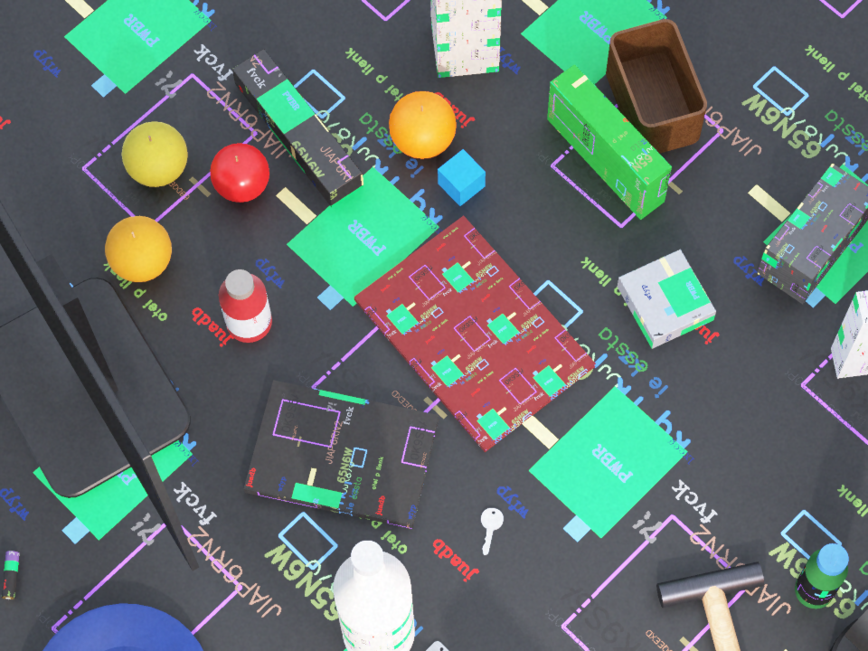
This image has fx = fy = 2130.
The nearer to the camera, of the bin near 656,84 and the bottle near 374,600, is the bottle.
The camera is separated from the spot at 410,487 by 2.30 m.
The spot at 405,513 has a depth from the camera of 2.29 m.
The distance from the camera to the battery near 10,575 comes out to 2.27 m.
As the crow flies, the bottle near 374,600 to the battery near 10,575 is 0.46 m.
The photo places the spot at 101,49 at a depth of 2.52 m.
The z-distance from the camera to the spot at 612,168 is 2.40 m.
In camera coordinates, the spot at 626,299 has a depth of 2.39 m.
